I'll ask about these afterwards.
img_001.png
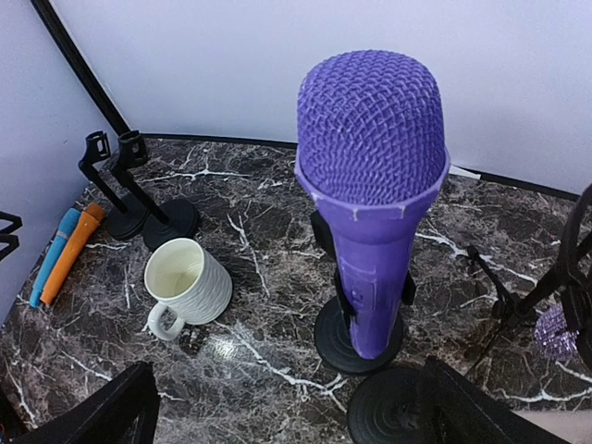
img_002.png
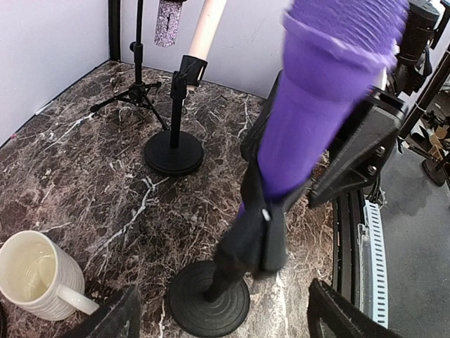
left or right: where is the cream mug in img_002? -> Left.
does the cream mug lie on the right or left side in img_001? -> Left.
